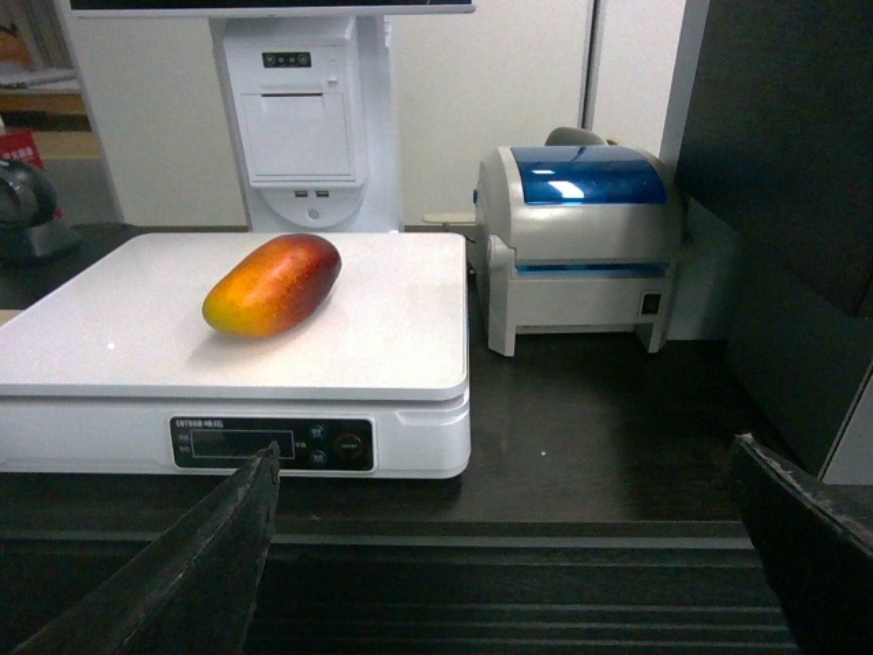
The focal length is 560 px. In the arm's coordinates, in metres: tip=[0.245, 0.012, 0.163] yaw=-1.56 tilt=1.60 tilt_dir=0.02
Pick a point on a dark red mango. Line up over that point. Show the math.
Dark red mango: pixel (274, 285)
Going straight down, the gripper lands: below the image
Error right in the image ≈ -0.130 m
Error up in the image ≈ 0.264 m
Image right, in the arm's axes = (cos(yaw), sin(yaw)) = (cos(-1.56), sin(-1.56)) = (0.011, -1.000)
Image up, in the arm's axes = (-sin(yaw), cos(yaw)) = (1.000, 0.011)
Move = error right × image right + error up × image up = -0.130 × (0.011, -1.000) + 0.264 × (1.000, 0.011) = (0.263, 0.133) m
New position = tip + move = (0.245, 0.012) + (0.263, 0.133) = (0.508, 0.145) m
Distance to move = √(0.263² + 0.133²) = 0.295 m
Lined up before moving (within 0.02 m)? 0.295 ≥ 0.02, so no
